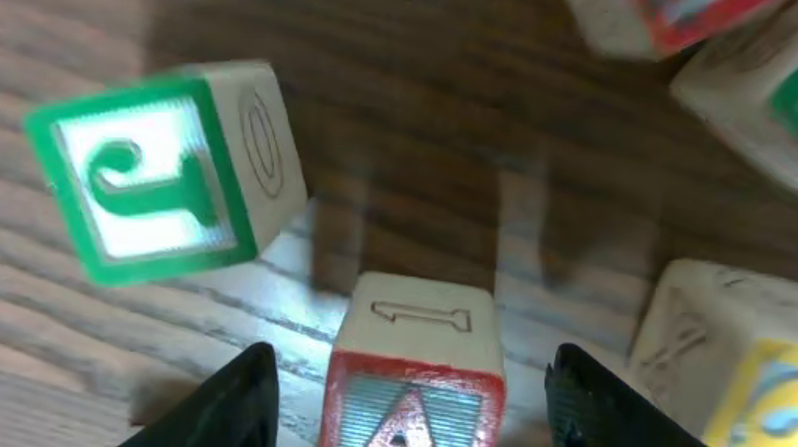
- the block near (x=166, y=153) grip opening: 40 millimetres
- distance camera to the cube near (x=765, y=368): 78 millimetres
